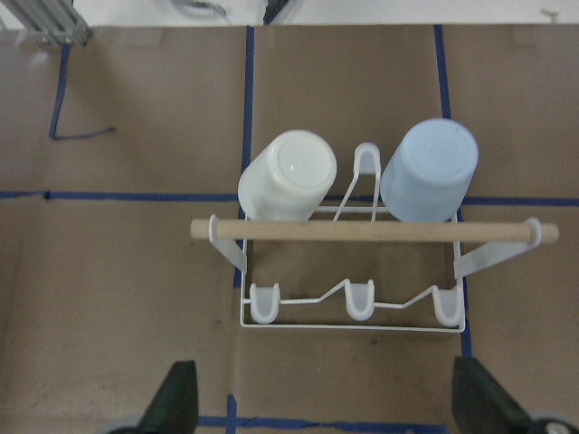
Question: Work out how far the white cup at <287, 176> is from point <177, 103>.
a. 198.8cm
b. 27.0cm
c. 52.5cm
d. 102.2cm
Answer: b

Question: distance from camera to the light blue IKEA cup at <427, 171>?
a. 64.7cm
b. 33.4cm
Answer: b

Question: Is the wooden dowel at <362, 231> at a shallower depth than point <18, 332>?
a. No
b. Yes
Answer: b

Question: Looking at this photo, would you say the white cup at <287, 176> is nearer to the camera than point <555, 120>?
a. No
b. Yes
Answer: b

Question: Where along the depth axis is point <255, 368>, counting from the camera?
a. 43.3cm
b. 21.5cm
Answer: a

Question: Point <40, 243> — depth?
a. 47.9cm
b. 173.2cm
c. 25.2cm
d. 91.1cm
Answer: a

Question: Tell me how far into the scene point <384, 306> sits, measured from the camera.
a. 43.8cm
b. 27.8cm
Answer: a

